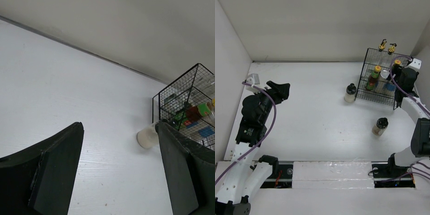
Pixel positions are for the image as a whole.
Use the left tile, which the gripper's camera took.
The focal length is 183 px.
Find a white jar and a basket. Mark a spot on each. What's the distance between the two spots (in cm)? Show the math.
White jar: at (146, 136), depth ~ 56.9 cm
Basket: at (197, 112), depth ~ 60.3 cm
Difference across the image ~ 18.6 cm
Depth difference = 60.3 - 56.9 = 3.4 cm
Total distance = sqrt(difference across the image**2 + depth difference**2) = sqrt(18.6**2 + 3.4**2) = 18.9 cm
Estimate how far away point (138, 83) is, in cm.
75.9
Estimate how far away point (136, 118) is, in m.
0.65
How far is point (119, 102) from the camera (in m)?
0.63
